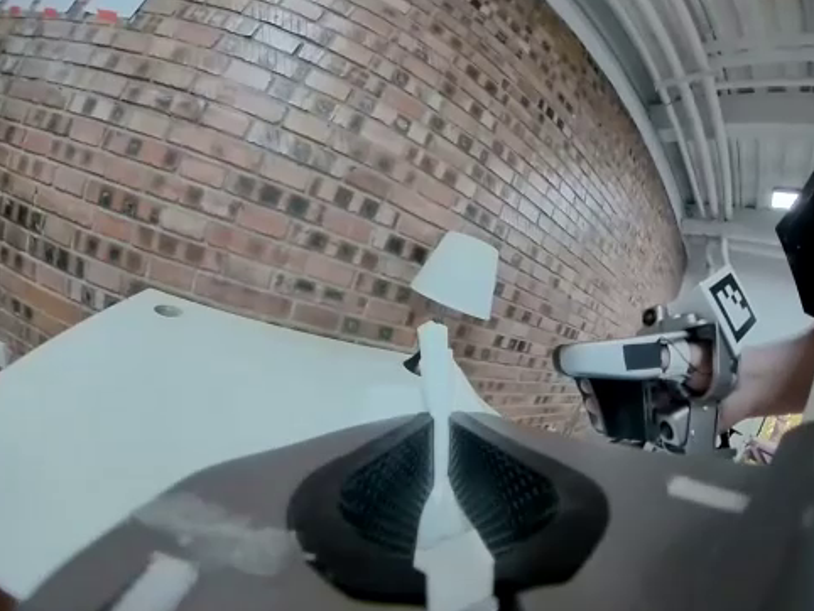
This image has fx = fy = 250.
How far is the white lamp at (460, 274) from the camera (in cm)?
58.2
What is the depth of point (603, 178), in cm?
108.7
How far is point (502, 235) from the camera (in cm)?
84.0
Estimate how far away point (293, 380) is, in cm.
38.2
